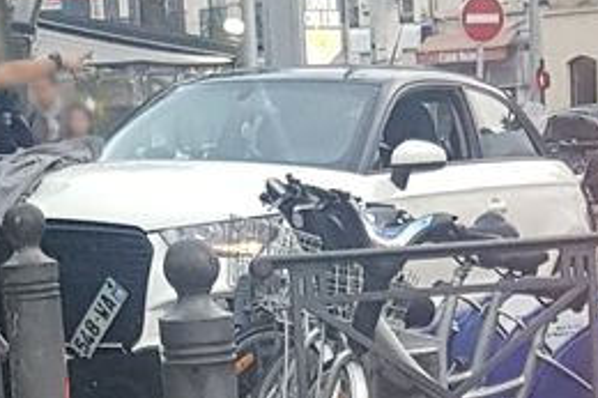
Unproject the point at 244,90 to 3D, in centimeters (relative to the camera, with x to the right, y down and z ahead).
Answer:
(-27, -54, 737)

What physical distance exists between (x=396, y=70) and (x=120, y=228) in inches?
76.9

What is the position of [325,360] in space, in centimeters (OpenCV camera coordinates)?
(9, 54, 497)

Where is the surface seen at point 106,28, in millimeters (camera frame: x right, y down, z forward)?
(-2340, -2073, 18067)

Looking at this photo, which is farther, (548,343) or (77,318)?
(77,318)

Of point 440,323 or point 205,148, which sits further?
point 205,148

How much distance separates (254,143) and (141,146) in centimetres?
66

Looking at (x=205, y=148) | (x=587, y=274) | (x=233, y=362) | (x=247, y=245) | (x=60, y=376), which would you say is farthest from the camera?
(x=205, y=148)

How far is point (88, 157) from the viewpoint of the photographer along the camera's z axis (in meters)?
7.37

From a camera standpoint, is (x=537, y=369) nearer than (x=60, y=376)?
No

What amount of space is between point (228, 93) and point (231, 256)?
1.76 meters

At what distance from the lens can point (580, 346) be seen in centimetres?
499

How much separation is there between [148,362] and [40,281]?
235 centimetres

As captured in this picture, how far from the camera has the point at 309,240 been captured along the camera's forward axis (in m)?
5.37

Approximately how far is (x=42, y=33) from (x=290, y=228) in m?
12.2

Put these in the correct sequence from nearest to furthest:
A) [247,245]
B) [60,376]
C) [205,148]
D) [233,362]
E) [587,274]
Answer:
[233,362] < [60,376] < [587,274] < [247,245] < [205,148]

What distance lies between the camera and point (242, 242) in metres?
5.89

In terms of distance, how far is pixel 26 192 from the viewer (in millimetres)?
6583

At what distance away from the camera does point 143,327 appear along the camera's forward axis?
239 inches

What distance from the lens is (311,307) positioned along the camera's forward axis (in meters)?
4.47

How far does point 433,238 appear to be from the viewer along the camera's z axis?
5115 mm

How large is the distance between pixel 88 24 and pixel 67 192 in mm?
11814

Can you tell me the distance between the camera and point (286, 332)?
5168 millimetres
